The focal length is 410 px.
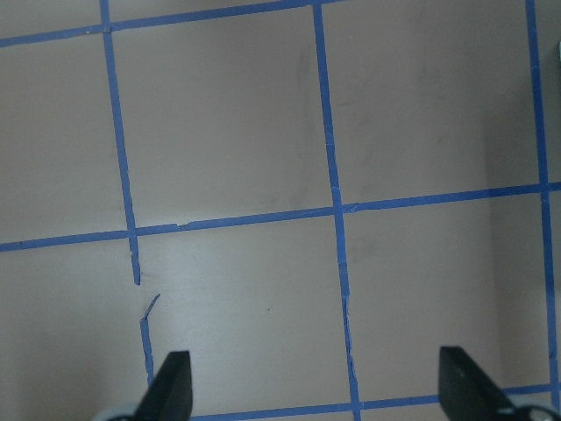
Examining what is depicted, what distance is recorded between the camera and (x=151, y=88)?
0.475 meters

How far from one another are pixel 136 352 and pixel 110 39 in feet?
1.230

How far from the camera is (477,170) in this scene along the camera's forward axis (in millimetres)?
469

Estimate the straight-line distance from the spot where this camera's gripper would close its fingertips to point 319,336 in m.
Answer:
0.345

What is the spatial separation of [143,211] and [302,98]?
0.757 ft

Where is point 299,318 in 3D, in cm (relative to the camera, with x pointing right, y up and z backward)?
(2.0, -13.0, -49.0)

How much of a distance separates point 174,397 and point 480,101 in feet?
1.519

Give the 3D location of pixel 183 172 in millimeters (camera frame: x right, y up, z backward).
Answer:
(-117, 45, -482)

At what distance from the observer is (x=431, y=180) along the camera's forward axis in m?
0.472

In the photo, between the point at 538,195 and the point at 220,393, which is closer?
the point at 538,195

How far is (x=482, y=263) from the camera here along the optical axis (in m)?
0.477

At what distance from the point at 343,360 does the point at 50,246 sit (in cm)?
38.1

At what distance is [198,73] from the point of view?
47.2 cm

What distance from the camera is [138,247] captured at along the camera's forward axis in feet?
1.611

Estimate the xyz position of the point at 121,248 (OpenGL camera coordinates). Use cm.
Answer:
(-19.4, -4.6, -49.2)

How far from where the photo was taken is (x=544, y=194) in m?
0.468

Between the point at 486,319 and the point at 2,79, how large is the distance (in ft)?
2.106

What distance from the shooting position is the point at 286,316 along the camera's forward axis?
491 millimetres

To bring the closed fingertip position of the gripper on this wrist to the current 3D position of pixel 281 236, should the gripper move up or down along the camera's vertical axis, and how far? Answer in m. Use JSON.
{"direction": "up", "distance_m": 0.027}

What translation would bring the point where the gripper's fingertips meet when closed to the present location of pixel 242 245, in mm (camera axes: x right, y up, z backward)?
(-59, 17, -326)

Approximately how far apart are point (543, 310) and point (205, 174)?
1.408 ft

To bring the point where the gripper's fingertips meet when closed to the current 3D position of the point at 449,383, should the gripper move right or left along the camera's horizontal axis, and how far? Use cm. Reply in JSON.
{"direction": "right", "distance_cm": 4.4}

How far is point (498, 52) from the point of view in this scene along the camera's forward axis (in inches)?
18.02
